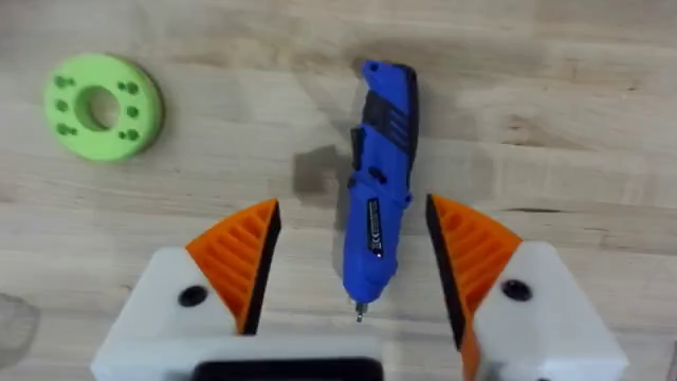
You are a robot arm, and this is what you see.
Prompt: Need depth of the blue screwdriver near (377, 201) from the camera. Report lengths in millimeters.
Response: 307 mm

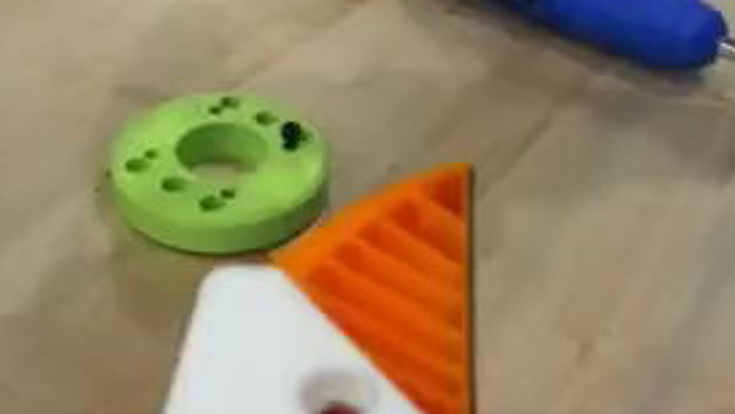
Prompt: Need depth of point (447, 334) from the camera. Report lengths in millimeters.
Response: 153 mm

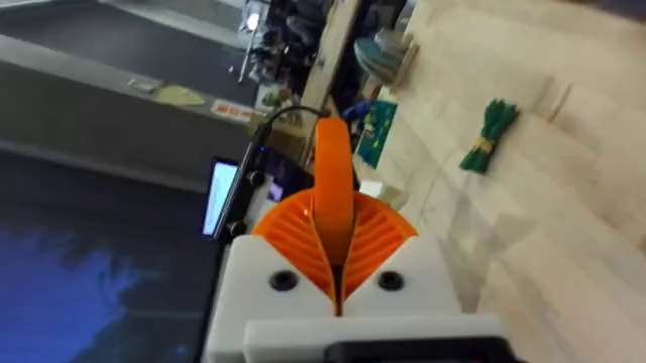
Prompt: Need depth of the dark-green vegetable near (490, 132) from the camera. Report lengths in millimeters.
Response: 465 mm

